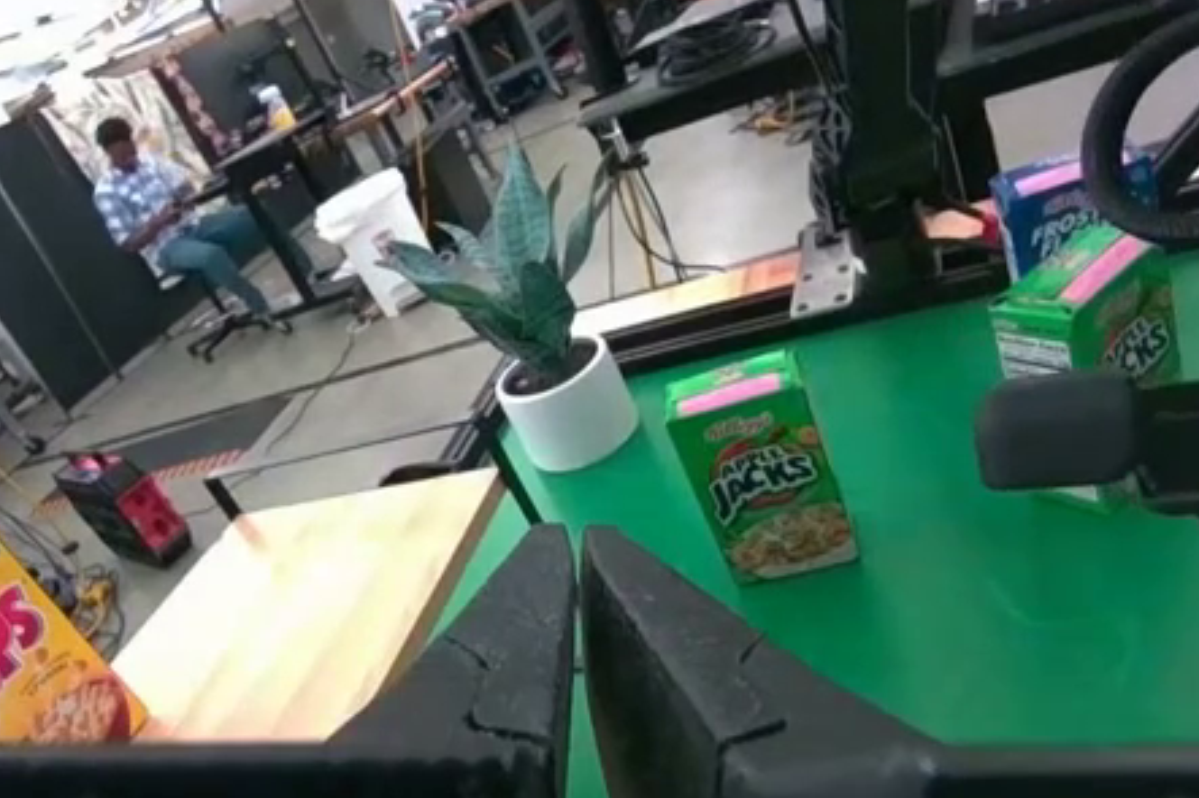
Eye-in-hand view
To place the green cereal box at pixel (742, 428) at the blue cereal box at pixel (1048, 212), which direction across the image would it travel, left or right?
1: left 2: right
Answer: 2
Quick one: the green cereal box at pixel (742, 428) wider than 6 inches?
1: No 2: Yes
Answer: 1
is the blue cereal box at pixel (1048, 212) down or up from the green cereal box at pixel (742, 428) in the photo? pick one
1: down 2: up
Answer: 2
